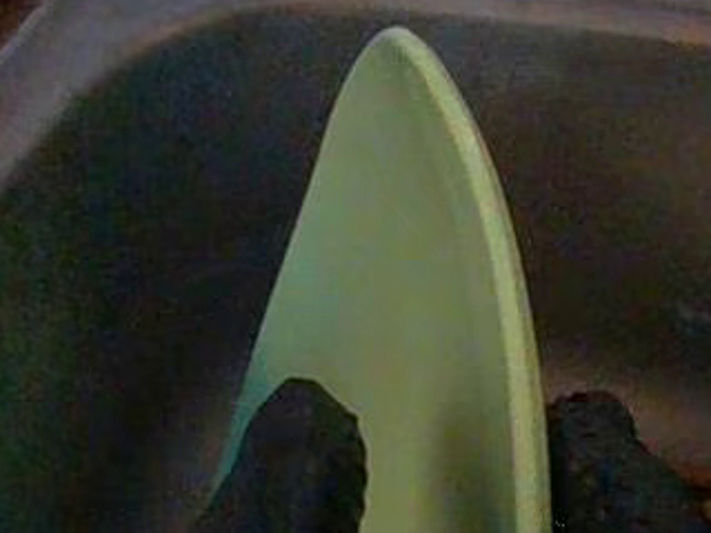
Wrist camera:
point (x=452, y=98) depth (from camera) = 4.7 inches
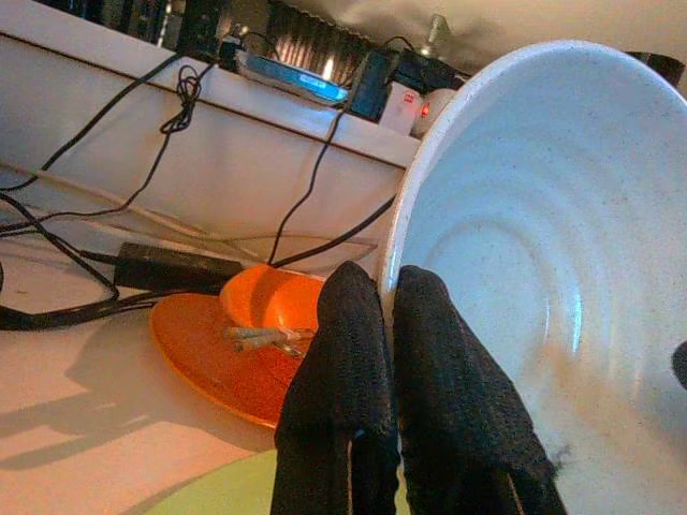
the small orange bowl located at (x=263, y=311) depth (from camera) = 16.5 inches
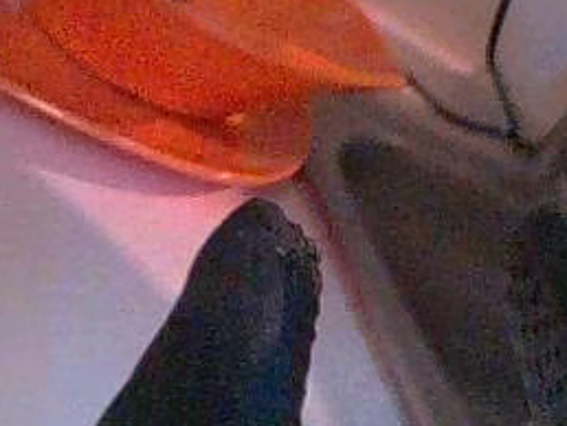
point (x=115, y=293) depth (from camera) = 9.6 inches
